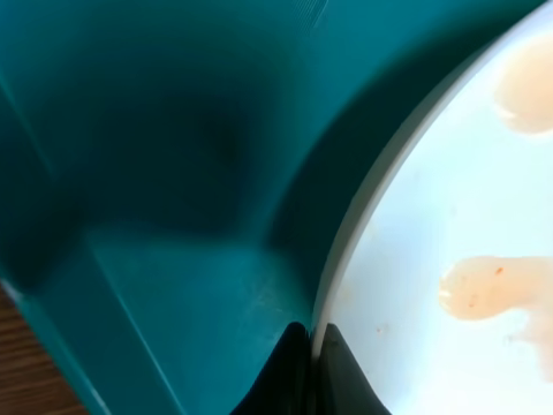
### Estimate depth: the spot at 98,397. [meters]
About 0.11 m.

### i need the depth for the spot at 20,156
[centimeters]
That's 10 cm.

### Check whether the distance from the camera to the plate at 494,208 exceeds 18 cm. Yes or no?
no

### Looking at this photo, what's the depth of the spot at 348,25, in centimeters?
I'd say 10 cm.

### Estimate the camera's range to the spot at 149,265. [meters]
0.12 m, roughly.

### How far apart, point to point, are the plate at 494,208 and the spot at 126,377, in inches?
Roughly 5 in in a straight line.

